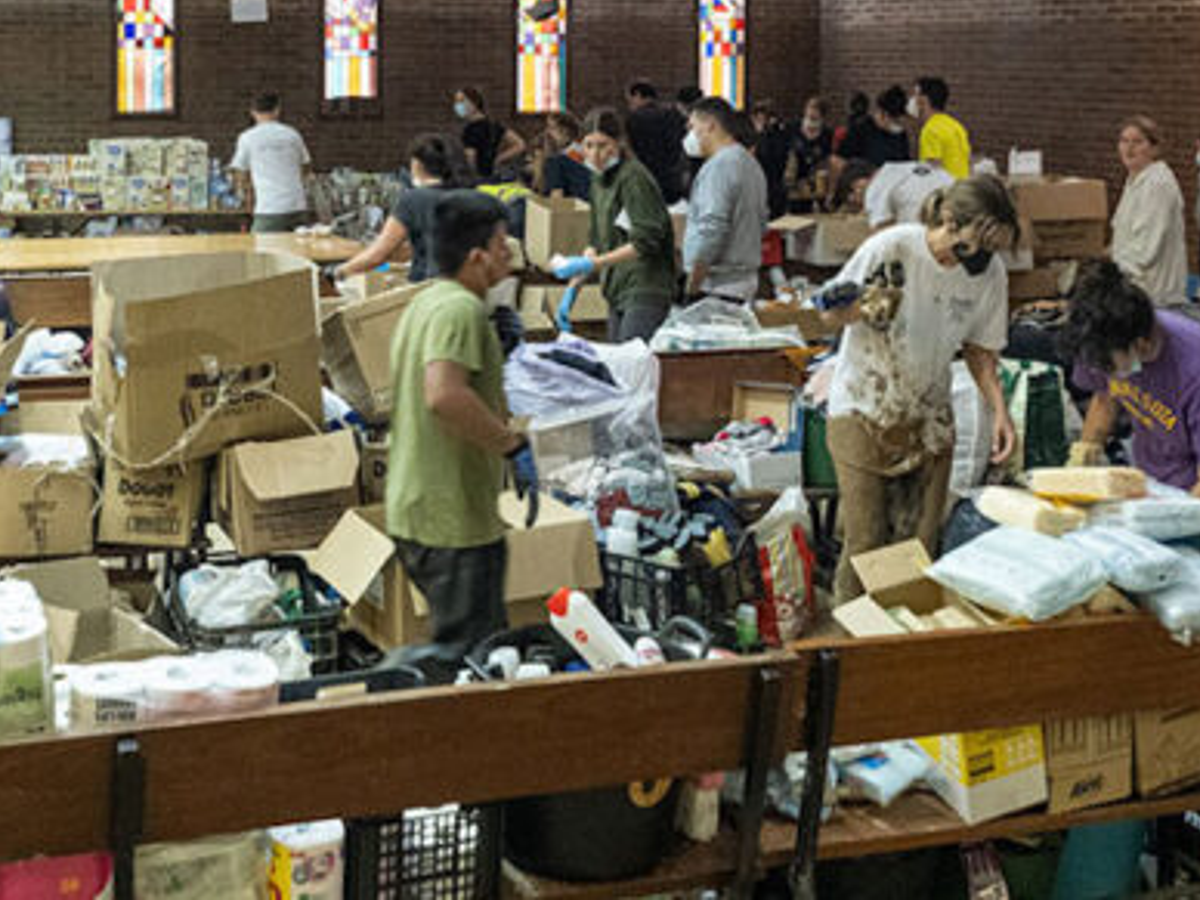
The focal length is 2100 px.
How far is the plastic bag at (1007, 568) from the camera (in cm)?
379.1
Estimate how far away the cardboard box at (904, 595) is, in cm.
441.4
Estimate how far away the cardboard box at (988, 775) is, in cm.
380.3
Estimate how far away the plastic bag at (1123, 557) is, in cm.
383.0
